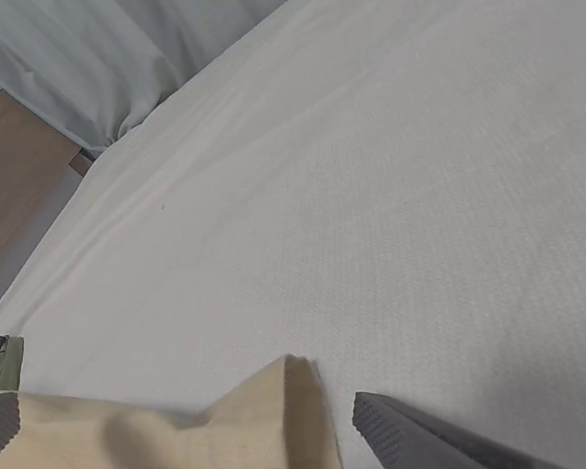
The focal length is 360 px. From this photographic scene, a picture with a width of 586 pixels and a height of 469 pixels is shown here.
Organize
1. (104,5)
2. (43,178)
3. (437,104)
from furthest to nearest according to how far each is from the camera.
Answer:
(43,178) > (104,5) > (437,104)

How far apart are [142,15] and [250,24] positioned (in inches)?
12.14

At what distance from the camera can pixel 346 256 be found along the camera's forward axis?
0.167m

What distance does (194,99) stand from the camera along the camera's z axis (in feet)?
2.290

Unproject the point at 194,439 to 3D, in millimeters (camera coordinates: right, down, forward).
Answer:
(-33, 77, 120)

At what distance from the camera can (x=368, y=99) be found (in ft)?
0.796

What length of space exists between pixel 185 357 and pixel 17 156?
3.867ft

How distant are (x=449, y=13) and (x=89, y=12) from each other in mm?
1019

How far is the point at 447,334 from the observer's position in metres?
0.116

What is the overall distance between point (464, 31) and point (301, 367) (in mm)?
229

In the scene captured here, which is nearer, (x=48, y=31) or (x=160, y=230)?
(x=160, y=230)

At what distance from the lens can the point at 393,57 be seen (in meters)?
0.257

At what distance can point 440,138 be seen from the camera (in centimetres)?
17.5

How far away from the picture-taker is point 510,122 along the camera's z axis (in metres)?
0.152

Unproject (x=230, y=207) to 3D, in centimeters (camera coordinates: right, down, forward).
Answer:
(-4.6, -2.0, 26.9)

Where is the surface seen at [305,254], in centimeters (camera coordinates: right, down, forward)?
(0.6, 1.0, 18.4)

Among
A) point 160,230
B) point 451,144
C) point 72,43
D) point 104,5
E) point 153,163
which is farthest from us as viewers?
point 72,43

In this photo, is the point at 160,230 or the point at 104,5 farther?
the point at 104,5

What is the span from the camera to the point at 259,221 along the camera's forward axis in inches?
9.09

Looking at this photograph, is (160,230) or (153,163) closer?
(160,230)

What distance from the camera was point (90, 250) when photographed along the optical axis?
1.484ft

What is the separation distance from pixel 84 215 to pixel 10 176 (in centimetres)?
53.4
